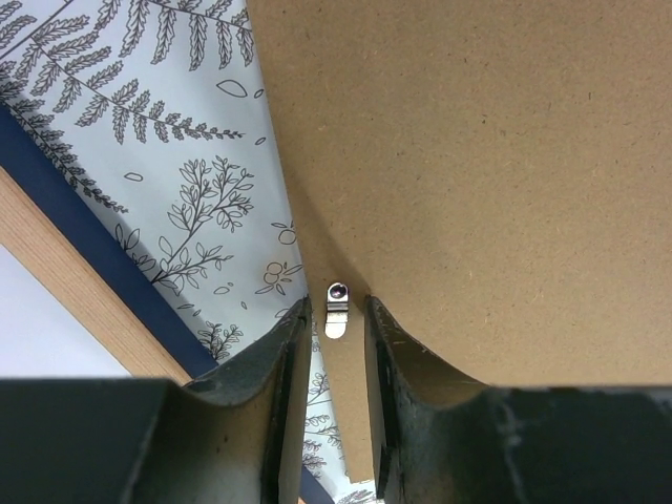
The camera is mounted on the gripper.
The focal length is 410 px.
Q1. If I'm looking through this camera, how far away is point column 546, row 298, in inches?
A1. 6.5 in

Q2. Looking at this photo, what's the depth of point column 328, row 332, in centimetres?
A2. 15.6 cm

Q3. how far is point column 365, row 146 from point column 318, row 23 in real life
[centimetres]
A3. 3.7 cm

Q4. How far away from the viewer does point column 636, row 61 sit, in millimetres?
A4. 128 mm

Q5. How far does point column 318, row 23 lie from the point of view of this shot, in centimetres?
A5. 11.2 cm

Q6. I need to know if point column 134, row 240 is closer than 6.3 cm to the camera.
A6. nope

